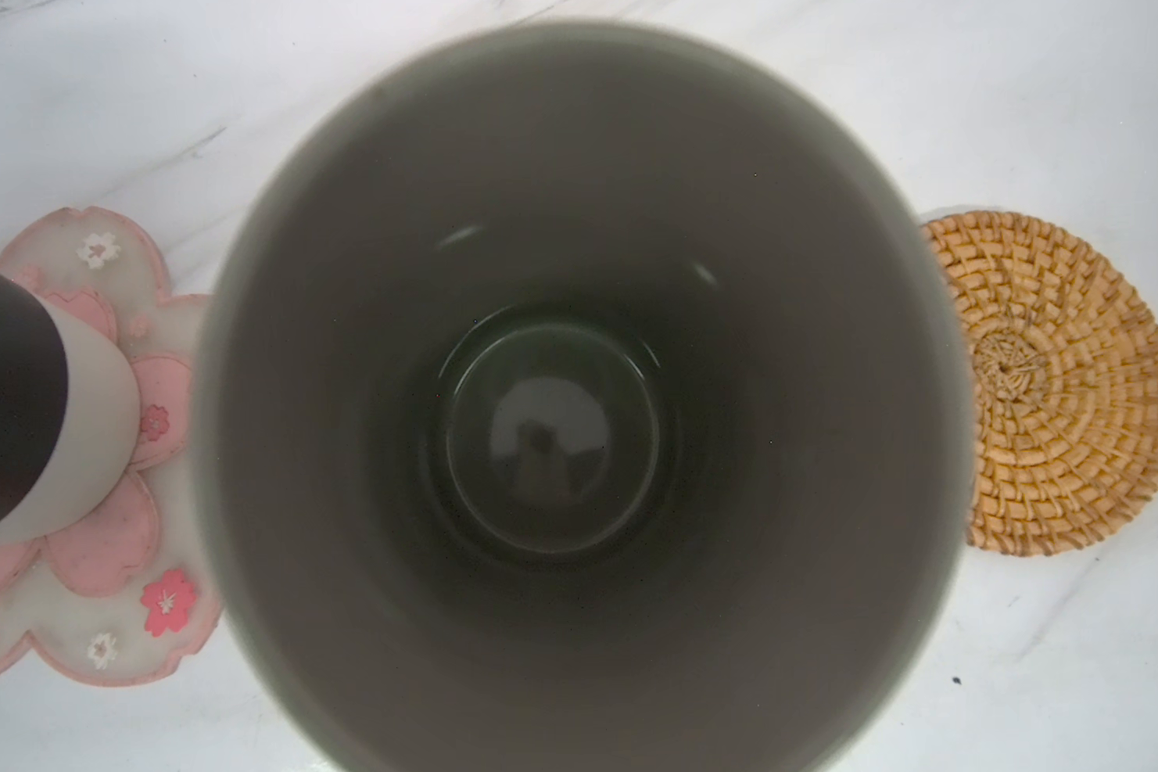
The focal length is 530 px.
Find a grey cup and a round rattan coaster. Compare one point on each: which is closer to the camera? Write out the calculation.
Grey cup: at (579, 687), depth ≈ 7.4 cm
Round rattan coaster: at (1074, 381), depth ≈ 16.6 cm
Compare the depths: 7.4 < 16.6
Closer: grey cup
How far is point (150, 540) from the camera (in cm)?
16.7
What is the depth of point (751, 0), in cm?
19.8
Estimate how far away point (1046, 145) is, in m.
0.186
